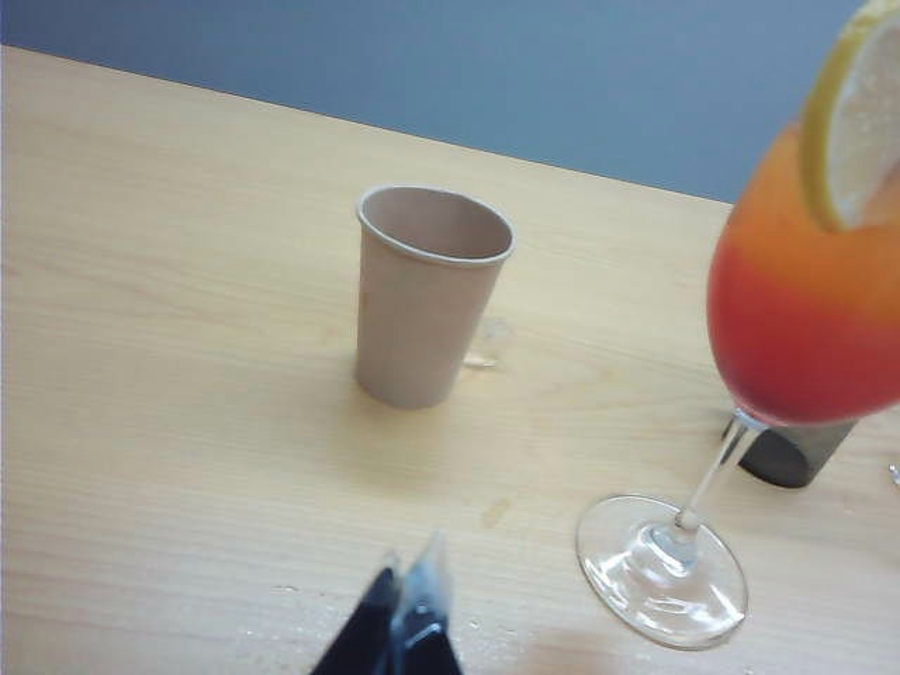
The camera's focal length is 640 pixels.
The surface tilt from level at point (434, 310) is 80 degrees.
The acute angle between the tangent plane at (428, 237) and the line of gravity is 15 degrees.
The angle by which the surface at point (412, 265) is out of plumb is 8 degrees.
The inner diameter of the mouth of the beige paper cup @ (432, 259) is 66 mm.
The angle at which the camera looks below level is 34 degrees.
